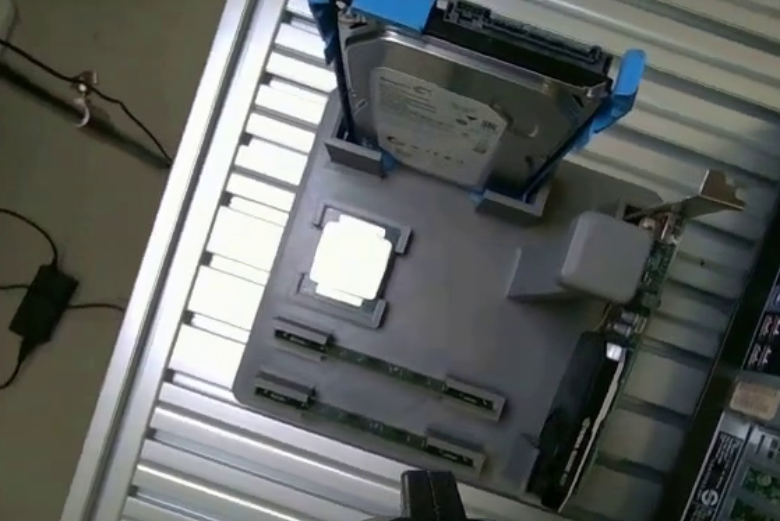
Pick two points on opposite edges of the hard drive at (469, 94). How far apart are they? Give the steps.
Real span: about 10.0 cm
Endpoints: (341, 50), (581, 134)
Span in pixels = sqrt((581 - 341)^2 + (134 - 50)^2) = 254 px
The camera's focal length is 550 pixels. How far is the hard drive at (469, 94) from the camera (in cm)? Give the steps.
Depth = focal length * real span / span in pixels = 550 * 10.0 / 254 = 21.7 cm
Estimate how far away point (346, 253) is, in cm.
32.7
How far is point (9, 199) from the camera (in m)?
1.208
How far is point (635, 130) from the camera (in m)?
0.342
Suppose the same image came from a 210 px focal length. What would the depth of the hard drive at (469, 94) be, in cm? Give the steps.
Depth = focal length * real span / span in pixels = 210 * 10.0 / 254 = 8.3 cm
